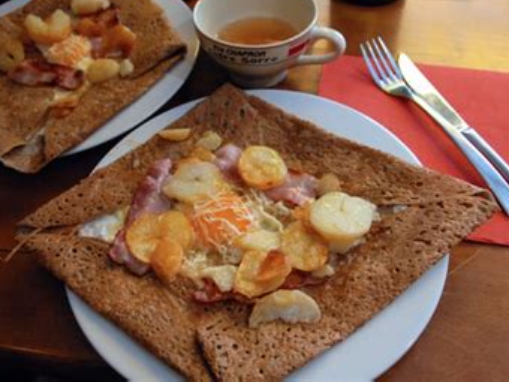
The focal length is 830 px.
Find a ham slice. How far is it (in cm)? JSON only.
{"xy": [139, 207], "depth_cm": 56.1}
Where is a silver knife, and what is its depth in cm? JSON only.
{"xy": [484, 149], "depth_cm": 60.6}
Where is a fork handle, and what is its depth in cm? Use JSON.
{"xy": [476, 162], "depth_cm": 59.7}
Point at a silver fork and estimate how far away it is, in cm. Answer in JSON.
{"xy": [401, 89], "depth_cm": 66.0}
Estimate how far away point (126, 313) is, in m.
0.512
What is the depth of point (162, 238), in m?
0.542
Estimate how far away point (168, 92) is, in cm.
64.7
